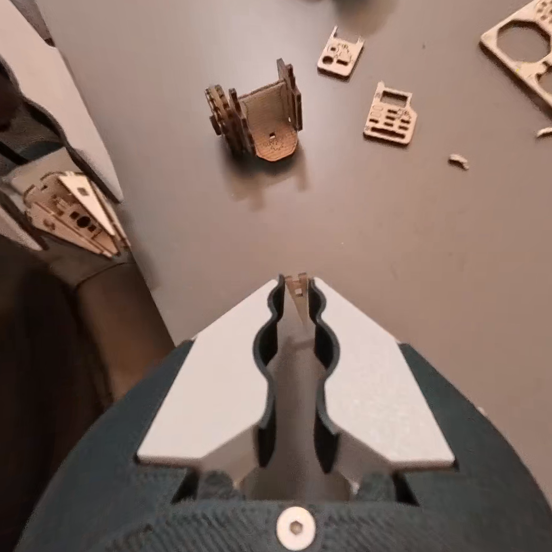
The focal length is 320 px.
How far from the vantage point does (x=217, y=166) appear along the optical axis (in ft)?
0.681

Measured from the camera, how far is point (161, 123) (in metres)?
0.220

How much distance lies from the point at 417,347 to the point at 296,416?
0.074m

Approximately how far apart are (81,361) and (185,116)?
0.583 feet

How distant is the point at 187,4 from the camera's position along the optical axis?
243 millimetres

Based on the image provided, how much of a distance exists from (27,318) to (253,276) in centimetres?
14.1

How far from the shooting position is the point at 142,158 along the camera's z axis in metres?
0.215

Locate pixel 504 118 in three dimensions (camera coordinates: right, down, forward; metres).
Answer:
(0.139, -0.094, 0.194)

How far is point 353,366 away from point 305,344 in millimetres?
90

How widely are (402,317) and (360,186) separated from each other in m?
0.082

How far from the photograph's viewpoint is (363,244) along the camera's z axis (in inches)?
7.22

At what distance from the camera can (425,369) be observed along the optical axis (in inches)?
3.15

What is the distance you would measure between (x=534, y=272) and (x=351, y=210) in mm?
107

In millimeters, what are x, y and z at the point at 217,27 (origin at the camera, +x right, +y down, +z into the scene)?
(-37, -164, 236)

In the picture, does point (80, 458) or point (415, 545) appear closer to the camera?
point (415, 545)

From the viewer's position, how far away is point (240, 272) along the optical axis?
0.187m

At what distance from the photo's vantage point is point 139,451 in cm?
6.4

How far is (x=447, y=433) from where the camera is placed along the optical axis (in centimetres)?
6.3

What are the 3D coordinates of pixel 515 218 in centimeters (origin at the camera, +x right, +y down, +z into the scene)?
(13.7, -3.2, 17.7)
